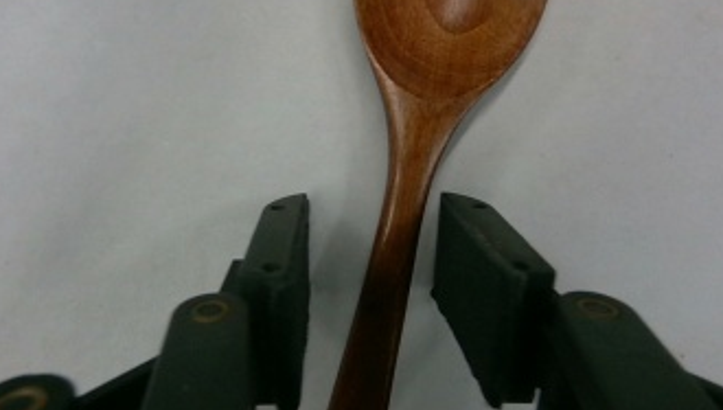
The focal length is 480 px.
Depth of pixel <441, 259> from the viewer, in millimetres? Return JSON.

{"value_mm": 93}

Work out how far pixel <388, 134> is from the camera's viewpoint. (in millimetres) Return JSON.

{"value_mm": 106}

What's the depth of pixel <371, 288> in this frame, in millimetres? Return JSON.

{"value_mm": 95}

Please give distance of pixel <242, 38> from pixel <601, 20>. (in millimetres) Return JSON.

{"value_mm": 82}

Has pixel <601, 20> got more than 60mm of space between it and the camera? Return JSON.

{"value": true}

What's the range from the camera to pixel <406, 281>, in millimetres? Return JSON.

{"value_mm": 94}

